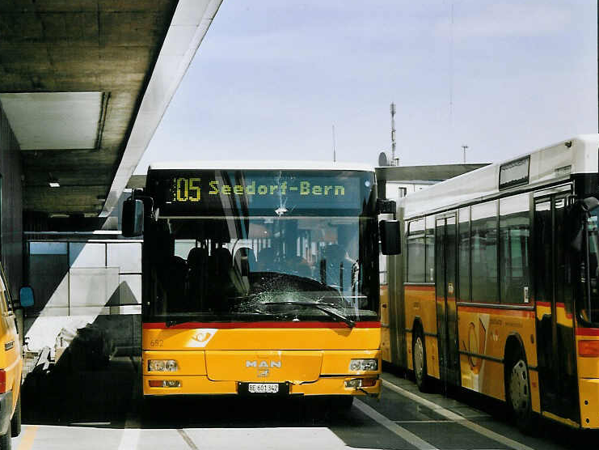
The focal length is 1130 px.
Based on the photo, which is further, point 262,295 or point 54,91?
point 54,91

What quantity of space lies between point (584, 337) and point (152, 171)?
5.10 m

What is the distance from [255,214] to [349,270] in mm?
1203

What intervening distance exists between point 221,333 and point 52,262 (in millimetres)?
17760

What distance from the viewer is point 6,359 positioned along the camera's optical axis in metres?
8.47

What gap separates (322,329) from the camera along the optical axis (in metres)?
12.2

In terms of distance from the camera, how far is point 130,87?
18.5 meters

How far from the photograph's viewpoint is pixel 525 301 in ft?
37.0

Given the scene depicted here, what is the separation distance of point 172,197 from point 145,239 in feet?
1.83

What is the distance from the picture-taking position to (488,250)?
1260 cm

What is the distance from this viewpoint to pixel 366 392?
12266mm

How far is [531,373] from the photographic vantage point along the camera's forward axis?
437 inches

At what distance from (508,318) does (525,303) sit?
61 cm

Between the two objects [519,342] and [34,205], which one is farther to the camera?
[34,205]

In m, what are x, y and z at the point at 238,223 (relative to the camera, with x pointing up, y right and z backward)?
(0.01, -0.67, -12.32)

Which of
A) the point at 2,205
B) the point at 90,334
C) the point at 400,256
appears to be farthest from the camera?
the point at 90,334

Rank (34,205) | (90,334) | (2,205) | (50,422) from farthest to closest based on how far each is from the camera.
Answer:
(34,205), (90,334), (2,205), (50,422)

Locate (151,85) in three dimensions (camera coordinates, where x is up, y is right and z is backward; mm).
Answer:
(2211, -2346, -17911)

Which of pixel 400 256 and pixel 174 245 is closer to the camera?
pixel 174 245

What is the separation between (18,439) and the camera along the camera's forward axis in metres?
11.5

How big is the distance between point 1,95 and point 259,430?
9.68 m

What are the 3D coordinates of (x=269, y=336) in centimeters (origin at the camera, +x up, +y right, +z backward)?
(-119, -32, -1211)

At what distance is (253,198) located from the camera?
12.4 m
